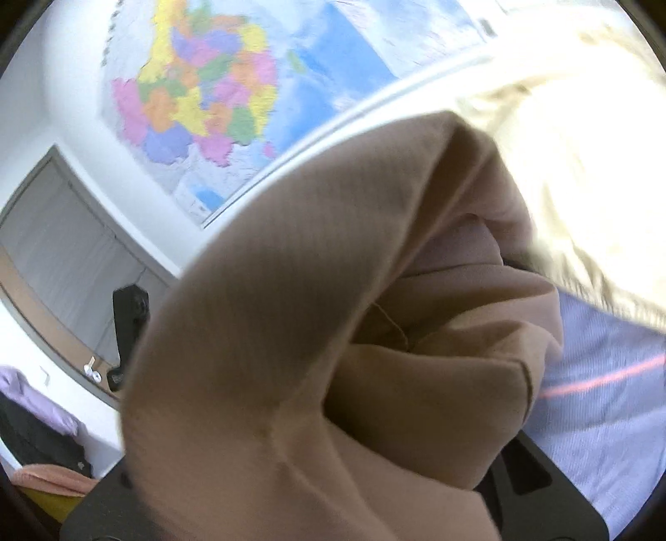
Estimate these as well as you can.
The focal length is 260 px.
### Tell me which of the spot at pixel (386,71) and the spot at pixel (260,73) sits nearer to the lens. Answer in a sentence.
The spot at pixel (386,71) sits closer.

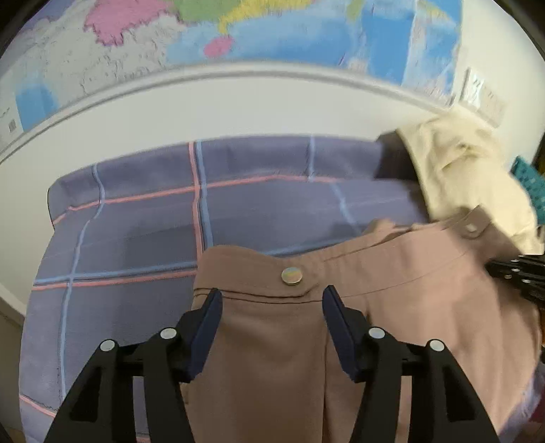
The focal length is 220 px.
### Tell me which of the spot at pixel (165,289) and the spot at pixel (405,196) sits nearer to the lens. Answer in a sentence.
The spot at pixel (165,289) sits closer.

